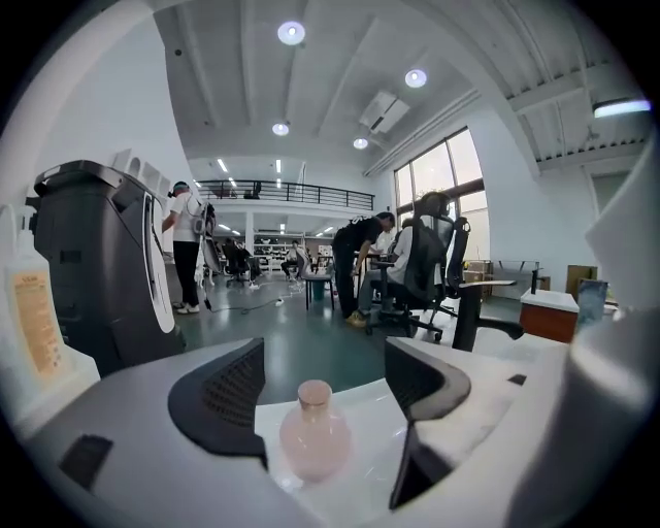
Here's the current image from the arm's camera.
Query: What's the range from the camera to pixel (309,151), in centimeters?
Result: 567.6 centimeters, roughly.
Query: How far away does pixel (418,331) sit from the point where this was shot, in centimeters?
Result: 133.6 centimeters, roughly.
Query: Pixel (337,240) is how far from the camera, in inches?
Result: Looks like 66.7 inches.
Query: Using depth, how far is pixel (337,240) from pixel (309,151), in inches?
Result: About 239.2 inches apart.
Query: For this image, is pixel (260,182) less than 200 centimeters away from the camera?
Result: no
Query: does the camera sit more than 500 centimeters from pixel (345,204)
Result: yes
